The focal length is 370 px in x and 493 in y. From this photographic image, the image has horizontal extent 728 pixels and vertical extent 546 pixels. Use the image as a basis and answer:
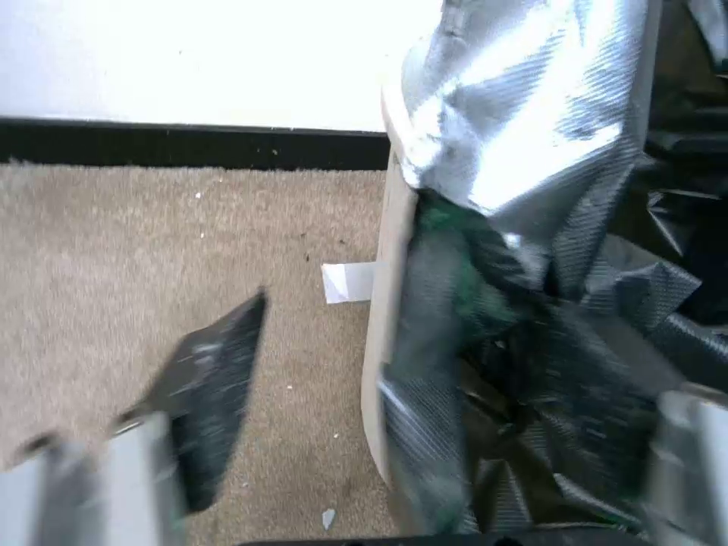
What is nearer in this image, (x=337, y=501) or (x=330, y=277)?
(x=337, y=501)

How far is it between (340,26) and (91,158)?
375mm

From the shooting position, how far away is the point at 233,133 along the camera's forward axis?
21.23 inches

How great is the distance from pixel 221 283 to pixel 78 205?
217 mm

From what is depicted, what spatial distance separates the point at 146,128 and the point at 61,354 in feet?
0.823

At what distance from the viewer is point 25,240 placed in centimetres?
44.1

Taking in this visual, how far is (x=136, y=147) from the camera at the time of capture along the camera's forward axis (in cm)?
52.0

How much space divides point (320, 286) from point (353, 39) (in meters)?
0.257

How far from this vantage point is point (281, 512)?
33.6 centimetres

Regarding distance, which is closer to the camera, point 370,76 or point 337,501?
point 337,501

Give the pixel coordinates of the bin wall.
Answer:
(384, 303)

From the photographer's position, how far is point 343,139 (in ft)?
1.902

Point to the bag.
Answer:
[531,155]

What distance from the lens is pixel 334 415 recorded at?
39.4 cm

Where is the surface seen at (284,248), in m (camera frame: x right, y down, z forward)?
(-0.107, -0.029, 0.504)

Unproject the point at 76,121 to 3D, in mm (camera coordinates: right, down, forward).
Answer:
(-381, -154, 486)

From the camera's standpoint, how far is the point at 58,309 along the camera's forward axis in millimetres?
403

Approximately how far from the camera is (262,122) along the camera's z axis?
0.544 m
